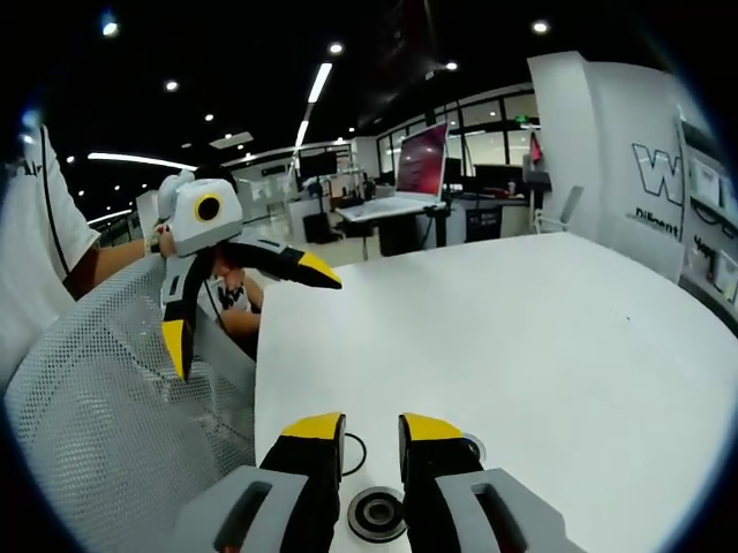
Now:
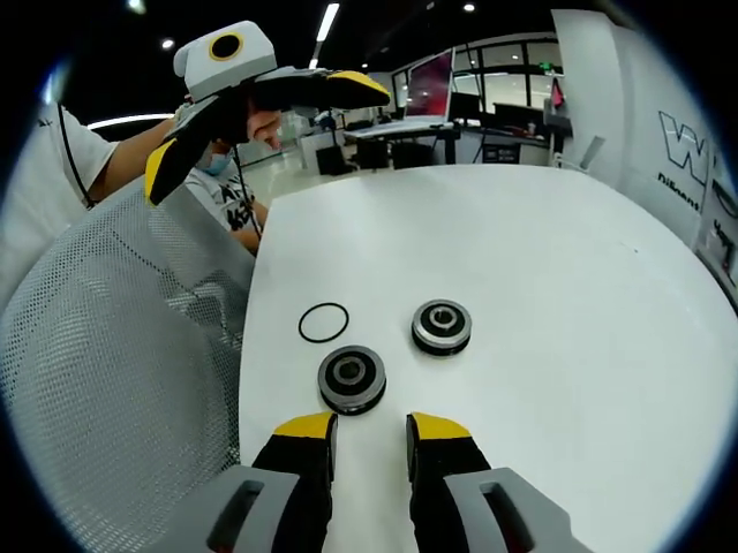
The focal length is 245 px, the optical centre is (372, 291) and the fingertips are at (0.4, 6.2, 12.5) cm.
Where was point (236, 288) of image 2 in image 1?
[237, 393]
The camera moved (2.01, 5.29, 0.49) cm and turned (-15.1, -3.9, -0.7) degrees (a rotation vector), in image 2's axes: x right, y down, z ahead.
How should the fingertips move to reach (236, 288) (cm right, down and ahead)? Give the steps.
In image 1: (237, 393)
Lens distortion: too large to triangulate
Estimated depth ≈ 26.0 cm
Right of the camera ≈ -16.1 cm
Down from the camera ≈ -0.4 cm
From the fingertips = (right, down, depth) - fingertips = (-16.1, -0.4, 26.0) - (0.4, 6.2, 12.5) = (-16.5, -6.6, 13.5) cm
Between the fingers? no
